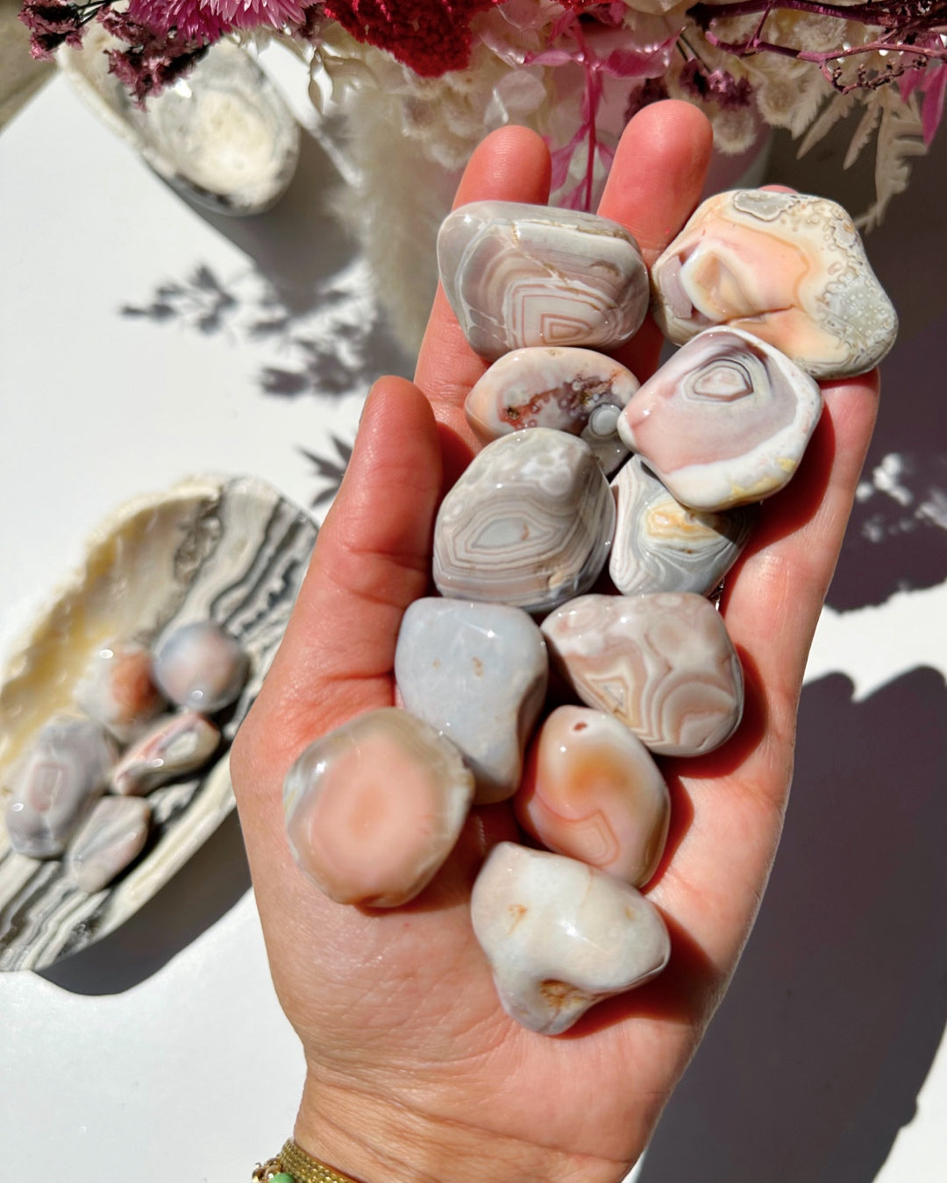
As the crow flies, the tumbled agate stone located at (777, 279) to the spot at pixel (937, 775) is 11 cm.
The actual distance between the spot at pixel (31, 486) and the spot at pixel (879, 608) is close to 18 cm.
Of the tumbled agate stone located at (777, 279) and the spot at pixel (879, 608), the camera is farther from the spot at pixel (879, 608).
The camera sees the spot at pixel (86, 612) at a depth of 30 cm.
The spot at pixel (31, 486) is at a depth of 32 cm.
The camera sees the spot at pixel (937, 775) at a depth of 28 cm.
